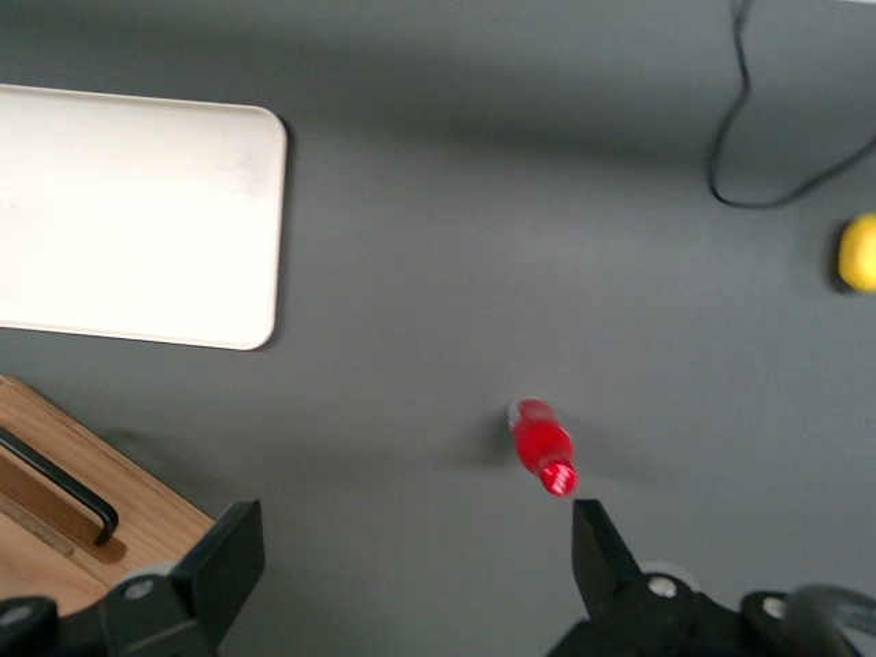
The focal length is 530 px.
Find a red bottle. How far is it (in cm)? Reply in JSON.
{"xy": [545, 451], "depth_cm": 45.6}
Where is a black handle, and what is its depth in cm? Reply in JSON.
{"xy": [14, 444], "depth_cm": 48.5}
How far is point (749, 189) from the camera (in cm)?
57.9
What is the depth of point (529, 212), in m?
0.586
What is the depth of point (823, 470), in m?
0.609
